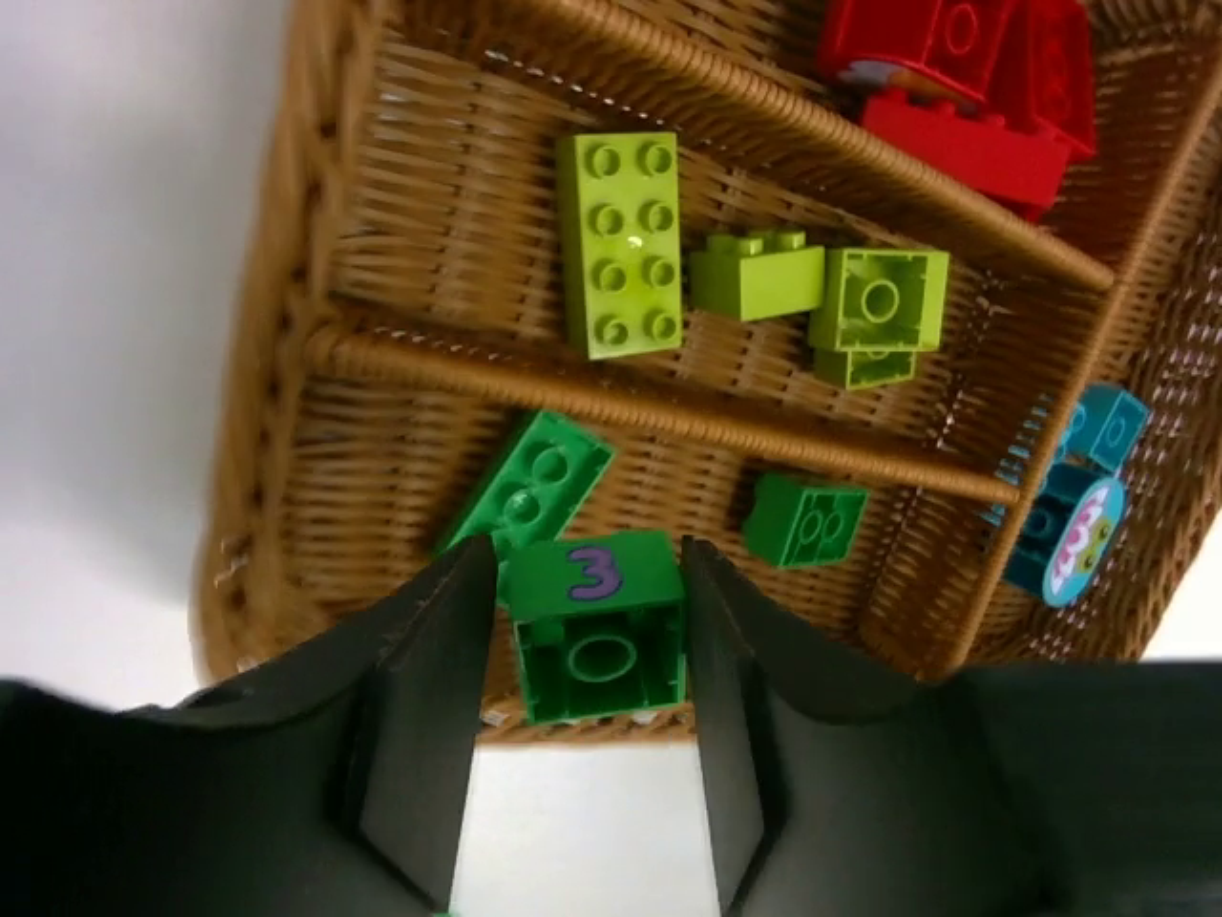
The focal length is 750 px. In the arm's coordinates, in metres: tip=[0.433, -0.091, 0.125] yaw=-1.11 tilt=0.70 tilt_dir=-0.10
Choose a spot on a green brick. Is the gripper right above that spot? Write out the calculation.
Green brick: pixel (600, 660)
Spot straight below the gripper: (584, 552)
Error right in the image ≈ -0.002 m
Error up in the image ≈ -0.016 m
Image right, in the arm's axes = (cos(yaw), sin(yaw)) = (cos(-1.11), sin(-1.11)) = (0.445, -0.896)
Image up, in the arm's axes = (-sin(yaw), cos(yaw)) = (0.896, 0.445)
Move = error right * image right + error up * image up = -0.002 * (0.445, -0.896) + (-0.016) * (0.896, 0.445) = (-0.015, -0.005) m
Goal = tip + move = (0.433, -0.091) + (-0.015, -0.005) = (0.418, -0.096) m
Distance to move = sqrt((-0.015)^2 + (-0.005)^2) = 0.016 m
Lined up (within 0.02 m)? 0.016 < 0.02, so yes
